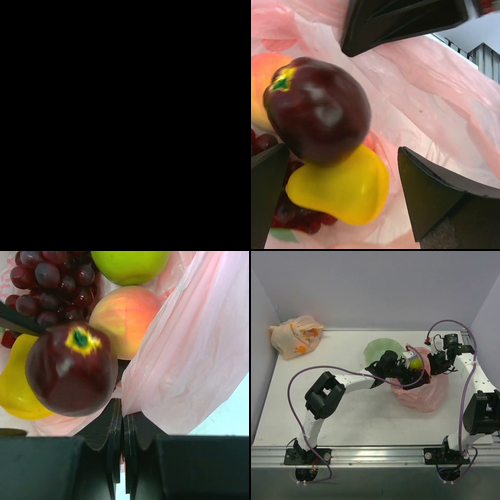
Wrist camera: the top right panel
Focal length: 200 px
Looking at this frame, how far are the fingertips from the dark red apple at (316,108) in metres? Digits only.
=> 0.041
